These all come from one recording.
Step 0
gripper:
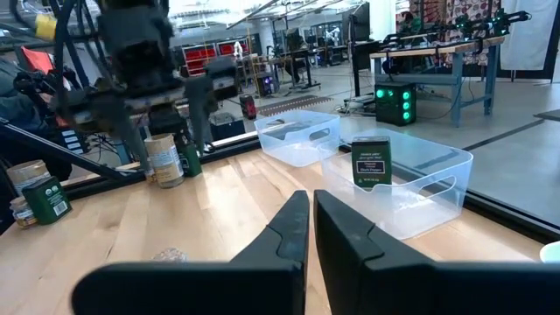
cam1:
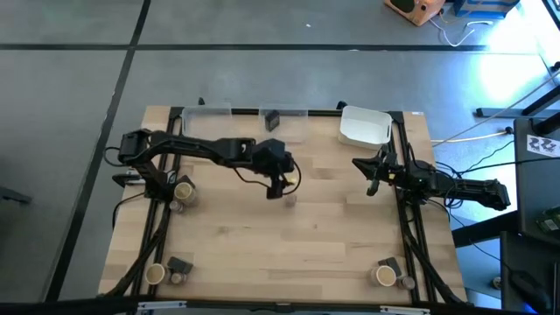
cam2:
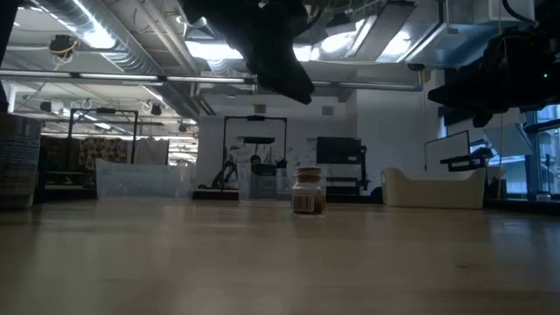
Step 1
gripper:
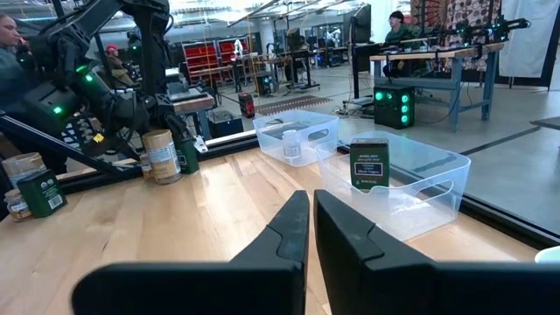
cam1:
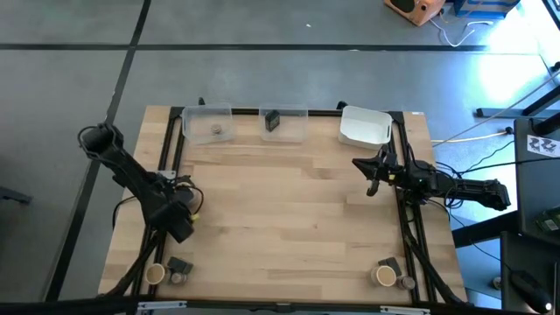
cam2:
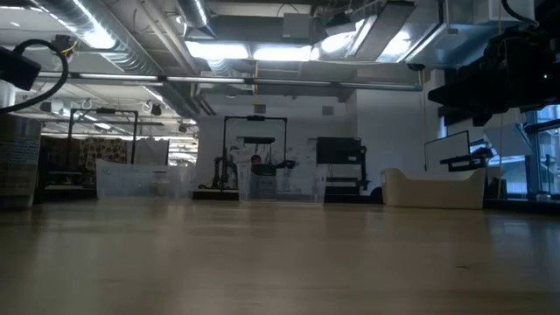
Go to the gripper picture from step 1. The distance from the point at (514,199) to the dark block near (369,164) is 1.85 metres.
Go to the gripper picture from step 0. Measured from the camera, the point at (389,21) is 3.74 metres away.
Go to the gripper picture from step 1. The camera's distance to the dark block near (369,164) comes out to 0.45 metres.
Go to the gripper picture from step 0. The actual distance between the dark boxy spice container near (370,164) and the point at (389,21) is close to 3.99 metres.
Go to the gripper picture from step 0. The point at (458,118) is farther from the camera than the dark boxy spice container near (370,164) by 2.50 metres.
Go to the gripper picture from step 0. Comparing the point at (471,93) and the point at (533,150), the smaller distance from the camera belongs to the point at (533,150).
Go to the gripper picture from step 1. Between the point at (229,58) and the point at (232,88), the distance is 0.46 metres.
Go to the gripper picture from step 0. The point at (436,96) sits 3.82 metres from the camera.
